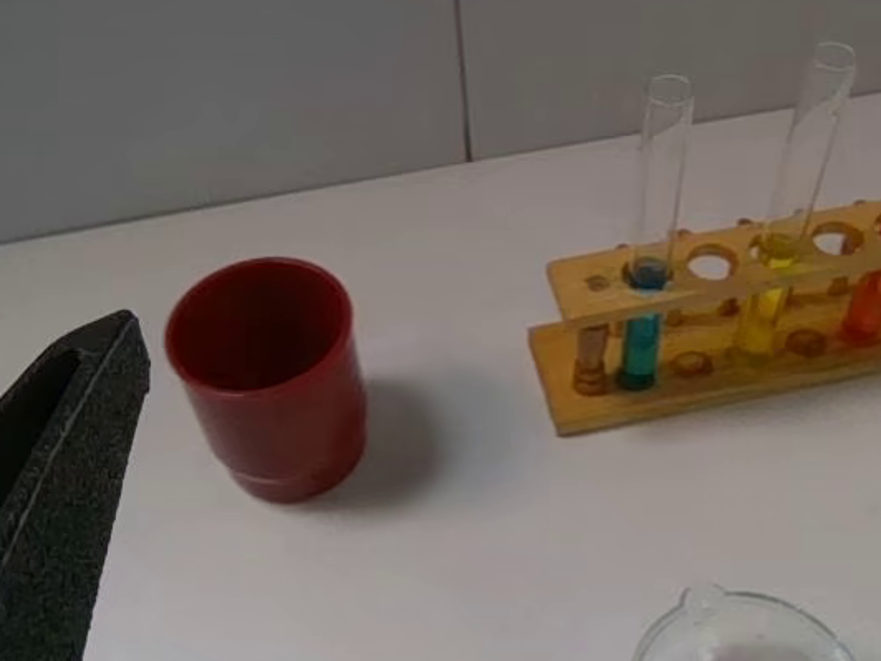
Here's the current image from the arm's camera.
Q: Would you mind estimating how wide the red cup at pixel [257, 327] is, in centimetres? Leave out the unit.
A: 7.3
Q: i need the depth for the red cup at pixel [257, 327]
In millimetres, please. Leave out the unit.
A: 511
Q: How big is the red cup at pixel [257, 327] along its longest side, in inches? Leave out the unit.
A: 4.4
